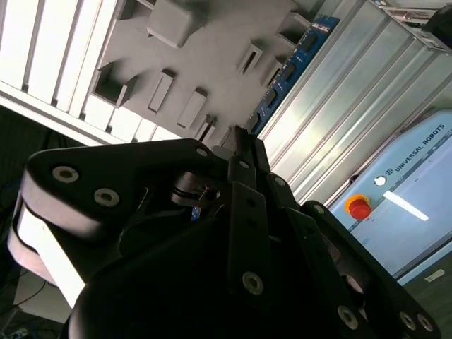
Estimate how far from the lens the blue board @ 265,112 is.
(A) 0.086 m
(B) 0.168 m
(B)
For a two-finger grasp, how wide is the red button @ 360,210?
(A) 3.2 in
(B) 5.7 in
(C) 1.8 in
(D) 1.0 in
(D)
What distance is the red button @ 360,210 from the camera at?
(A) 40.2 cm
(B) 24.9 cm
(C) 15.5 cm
(A)
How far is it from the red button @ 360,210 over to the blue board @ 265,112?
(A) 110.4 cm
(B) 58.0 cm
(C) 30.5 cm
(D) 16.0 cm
(C)
